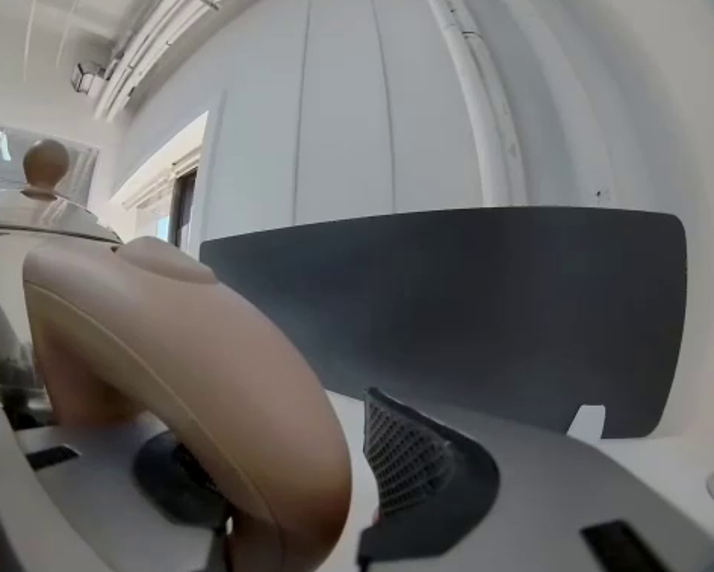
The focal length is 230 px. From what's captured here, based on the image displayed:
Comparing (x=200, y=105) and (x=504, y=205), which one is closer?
(x=504, y=205)

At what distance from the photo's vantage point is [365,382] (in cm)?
28.1

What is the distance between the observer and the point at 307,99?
615 millimetres

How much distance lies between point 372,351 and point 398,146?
1.666 feet

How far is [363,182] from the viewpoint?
56.3 cm

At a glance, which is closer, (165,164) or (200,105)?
(200,105)

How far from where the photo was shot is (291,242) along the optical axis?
1.061 feet

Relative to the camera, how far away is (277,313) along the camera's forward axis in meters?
0.338

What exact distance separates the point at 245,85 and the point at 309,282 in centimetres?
105.2

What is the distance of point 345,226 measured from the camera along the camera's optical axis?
0.285 m

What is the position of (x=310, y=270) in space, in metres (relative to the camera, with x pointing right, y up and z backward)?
(-0.063, 0.022, -0.309)

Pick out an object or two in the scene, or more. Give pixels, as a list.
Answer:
- handle [198, 385]

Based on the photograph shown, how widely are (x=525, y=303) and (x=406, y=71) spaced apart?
68.1 centimetres

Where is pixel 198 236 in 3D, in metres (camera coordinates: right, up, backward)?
(-0.641, 0.201, -0.781)

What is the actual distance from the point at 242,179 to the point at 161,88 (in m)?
1.906

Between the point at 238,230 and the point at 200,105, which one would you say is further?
the point at 200,105

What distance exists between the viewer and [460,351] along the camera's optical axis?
23.4cm

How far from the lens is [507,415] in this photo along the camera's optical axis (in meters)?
0.215
